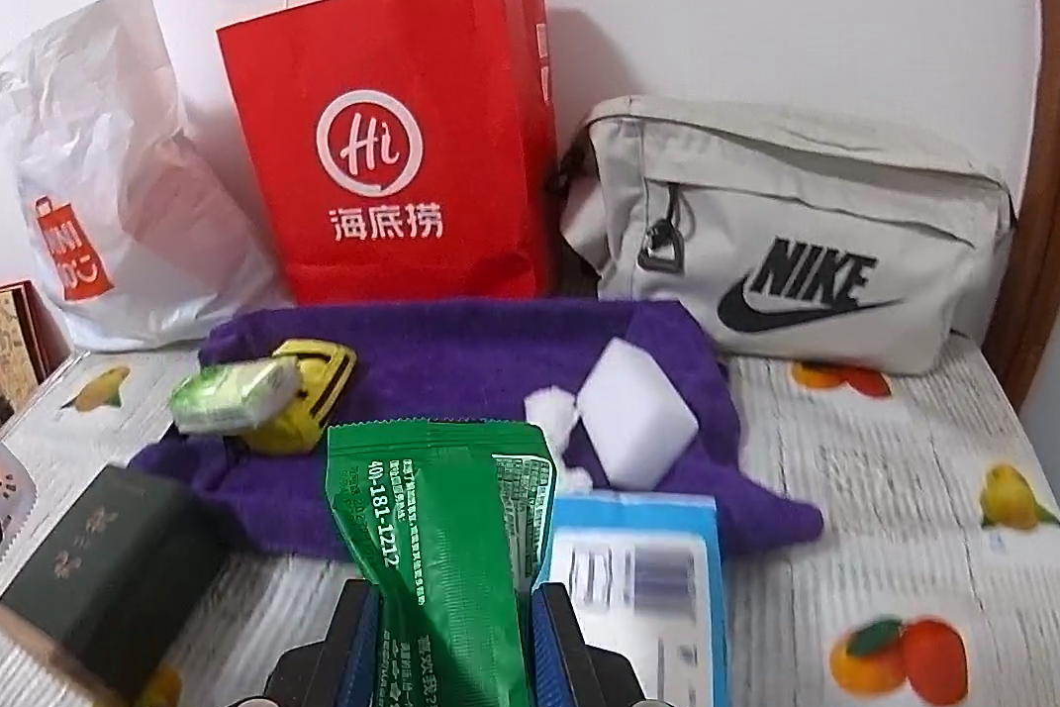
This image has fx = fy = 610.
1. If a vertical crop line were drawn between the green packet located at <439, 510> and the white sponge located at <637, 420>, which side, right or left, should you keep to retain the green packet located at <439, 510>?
Left
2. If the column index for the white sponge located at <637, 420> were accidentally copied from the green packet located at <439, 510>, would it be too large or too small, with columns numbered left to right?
Too small
